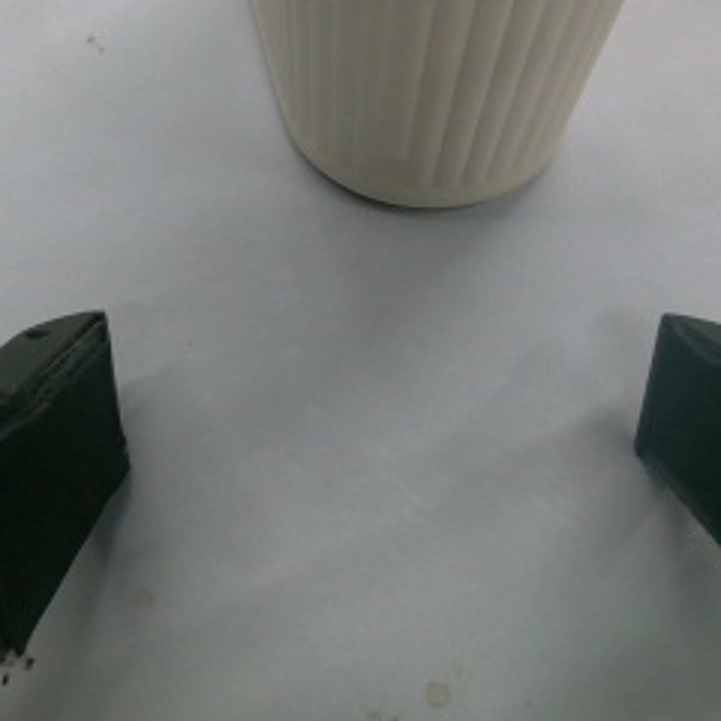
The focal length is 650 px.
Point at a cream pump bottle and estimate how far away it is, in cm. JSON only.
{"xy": [440, 91], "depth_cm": 9.8}
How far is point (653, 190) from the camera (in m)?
0.126
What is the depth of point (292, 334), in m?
0.111
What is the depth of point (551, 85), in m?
0.101
